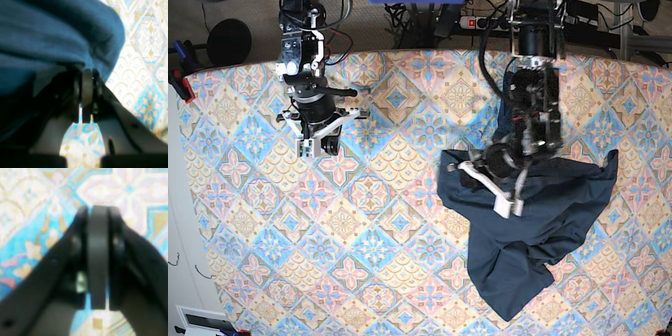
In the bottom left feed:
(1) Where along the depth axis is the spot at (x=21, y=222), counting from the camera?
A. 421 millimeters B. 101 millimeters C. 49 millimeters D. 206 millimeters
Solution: D. 206 millimeters
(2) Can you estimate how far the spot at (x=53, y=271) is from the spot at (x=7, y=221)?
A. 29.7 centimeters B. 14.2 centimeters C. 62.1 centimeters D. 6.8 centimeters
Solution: B. 14.2 centimeters
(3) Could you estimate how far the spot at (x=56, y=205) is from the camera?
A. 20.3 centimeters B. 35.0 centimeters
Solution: A. 20.3 centimeters
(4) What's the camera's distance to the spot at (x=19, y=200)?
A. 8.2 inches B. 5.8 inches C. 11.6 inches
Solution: A. 8.2 inches
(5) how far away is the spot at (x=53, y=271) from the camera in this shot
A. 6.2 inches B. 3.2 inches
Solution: B. 3.2 inches
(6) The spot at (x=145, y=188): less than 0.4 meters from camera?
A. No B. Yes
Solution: B. Yes
